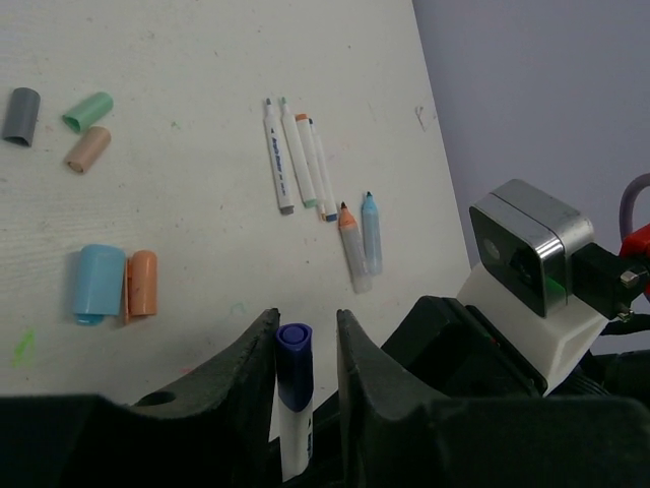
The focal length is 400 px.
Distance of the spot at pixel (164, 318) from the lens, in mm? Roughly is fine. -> 265 mm
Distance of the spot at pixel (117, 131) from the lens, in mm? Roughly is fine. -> 260 mm
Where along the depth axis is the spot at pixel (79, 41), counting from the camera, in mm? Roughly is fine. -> 250 mm
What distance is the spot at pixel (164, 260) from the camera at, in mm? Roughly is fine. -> 271 mm
